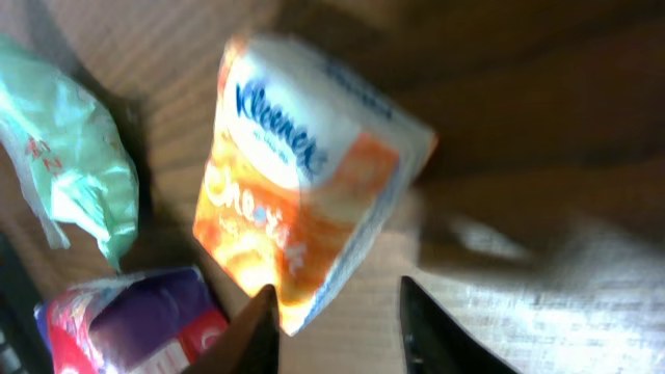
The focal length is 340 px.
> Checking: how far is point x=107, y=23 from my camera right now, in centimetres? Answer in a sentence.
In camera coordinates, point x=107, y=23 has a depth of 14.4 cm.
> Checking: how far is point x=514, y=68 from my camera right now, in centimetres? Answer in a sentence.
In camera coordinates, point x=514, y=68 has a depth of 7.3 cm.
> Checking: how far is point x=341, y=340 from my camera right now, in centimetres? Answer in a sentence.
In camera coordinates, point x=341, y=340 has a depth of 13.6 cm.
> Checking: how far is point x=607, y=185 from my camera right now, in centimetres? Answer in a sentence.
In camera coordinates, point x=607, y=185 has a depth of 7.1 cm.
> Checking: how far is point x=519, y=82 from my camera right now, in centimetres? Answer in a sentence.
In camera coordinates, point x=519, y=82 has a depth of 7.3 cm.
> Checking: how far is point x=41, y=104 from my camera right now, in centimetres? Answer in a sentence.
In camera coordinates, point x=41, y=104 has a depth of 15.6 cm.
